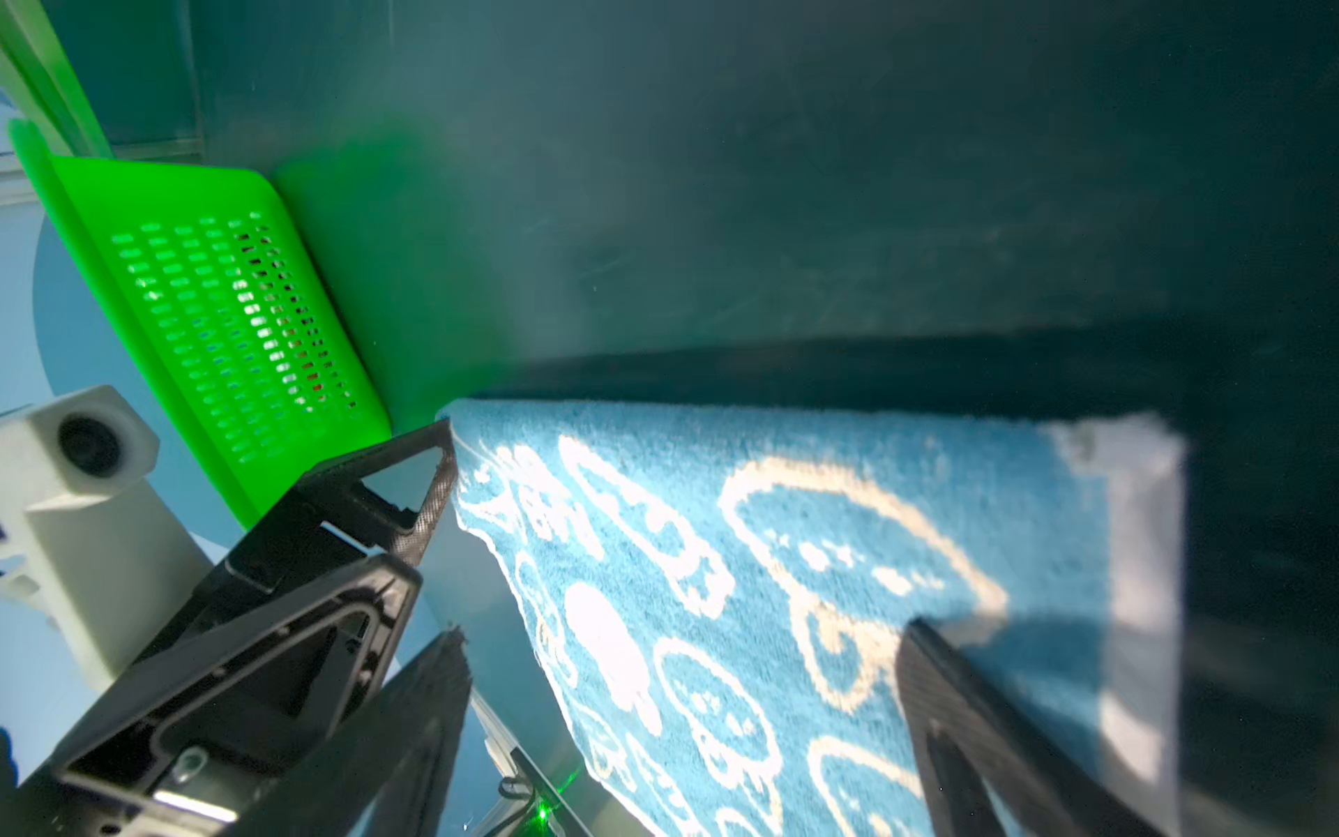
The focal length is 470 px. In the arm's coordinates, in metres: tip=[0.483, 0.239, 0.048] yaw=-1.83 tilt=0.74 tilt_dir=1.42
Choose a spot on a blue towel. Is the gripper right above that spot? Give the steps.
Blue towel: pixel (722, 550)
Going straight down, the gripper lands at: (743, 575)
Error right in the picture ≈ -0.006 m
Error up in the picture ≈ 0.004 m
Picture right, in the arm's axes = (cos(yaw), sin(yaw)) = (cos(-1.83), sin(-1.83)) = (-0.256, -0.967)
Picture up, in the arm's axes = (-sin(yaw), cos(yaw)) = (0.967, -0.256)
Move = error right · picture right + error up · picture up = -0.006 · (-0.256, -0.967) + 0.004 · (0.967, -0.256) = (0.005, 0.005) m
New position = tip + move = (0.483, 0.239) + (0.005, 0.005) = (0.488, 0.244) m
Length of the move = √(0.005² + 0.005²) = 0.007 m
Lined up (within 0.02 m)? 0.007 < 0.02, so yes
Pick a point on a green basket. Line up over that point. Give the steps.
Green basket: pixel (183, 242)
Going straight down, the gripper lands at: (743, 575)
Error right in the picture ≈ -0.333 m
Error up in the picture ≈ 0.027 m
Picture right, in the arm's axes = (cos(yaw), sin(yaw)) = (cos(-1.83), sin(-1.83)) = (-0.256, -0.967)
Picture up, in the arm's axes = (-sin(yaw), cos(yaw)) = (0.967, -0.256)
Move = error right · picture right + error up · picture up = -0.333 · (-0.256, -0.967) + 0.027 · (0.967, -0.256) = (0.111, 0.315) m
New position = tip + move = (0.483, 0.239) + (0.111, 0.315) = (0.594, 0.554) m
Length of the move = √(0.111² + 0.315²) = 0.334 m
Lined up before moving (within 0.02 m)? 0.334 ≥ 0.02, so no
